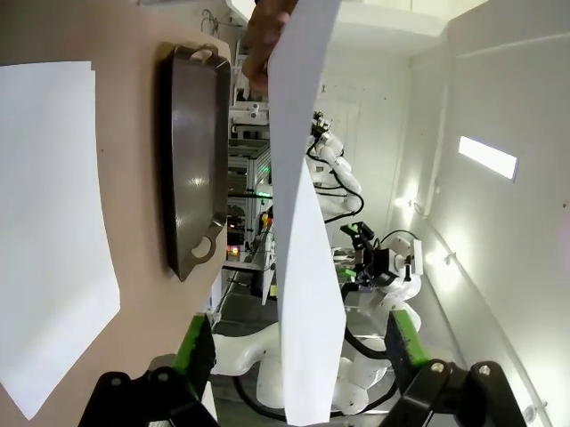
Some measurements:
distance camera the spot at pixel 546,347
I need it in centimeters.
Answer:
166cm
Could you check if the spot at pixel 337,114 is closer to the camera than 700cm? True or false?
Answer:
true
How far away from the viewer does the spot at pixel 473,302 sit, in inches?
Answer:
108in
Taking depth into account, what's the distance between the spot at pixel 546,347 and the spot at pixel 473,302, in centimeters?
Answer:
108cm
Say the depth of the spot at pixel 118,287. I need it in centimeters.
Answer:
37cm
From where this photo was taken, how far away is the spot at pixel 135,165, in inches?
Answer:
15in
